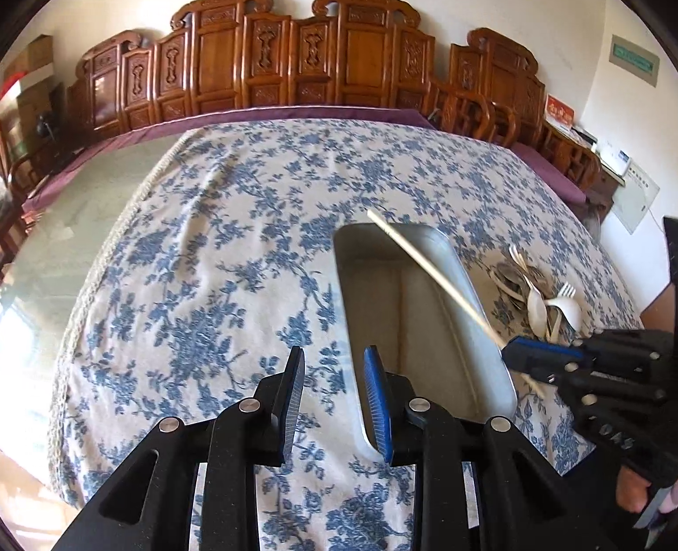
### Calculate the distance from the spot at pixel (205, 375) to the spot at pixel (179, 150). [meters] Round it.
Approx. 0.52 m

### Given 0.06 m, is the spot at pixel (531, 368) nearer the camera than that?
No

### Nearer to camera: the spot at pixel (205, 375), or the spot at pixel (179, 150)?
The spot at pixel (205, 375)

### Determine the distance from the spot at pixel (211, 108) to the spot at pixel (380, 266). [meters] Round it.
Approx. 1.28 m

